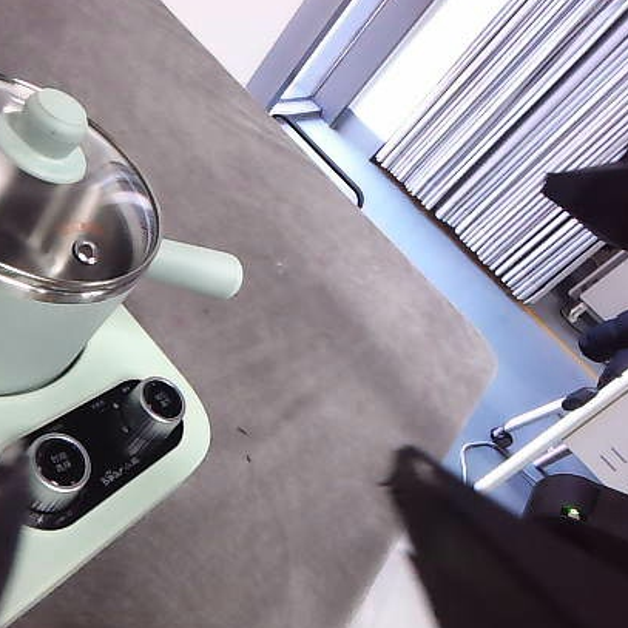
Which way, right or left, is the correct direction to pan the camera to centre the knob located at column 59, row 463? left
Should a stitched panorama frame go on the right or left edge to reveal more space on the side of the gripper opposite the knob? right
